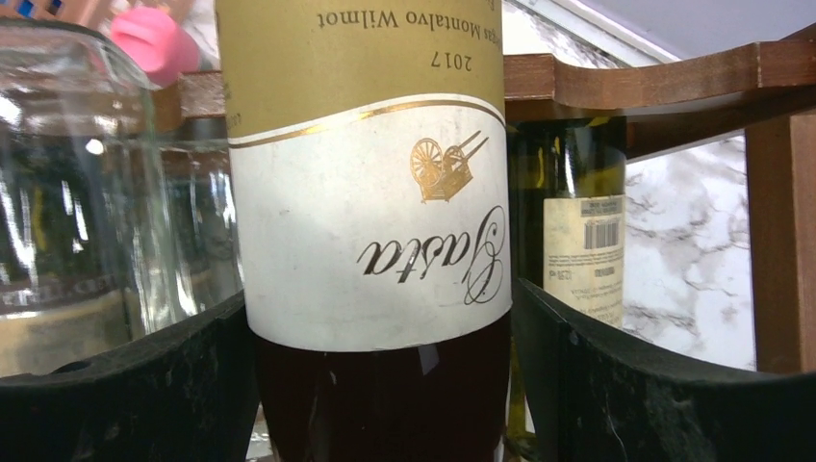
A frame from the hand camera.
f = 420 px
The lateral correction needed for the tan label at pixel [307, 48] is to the left.
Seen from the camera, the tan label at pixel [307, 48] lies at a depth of 0.08 meters.
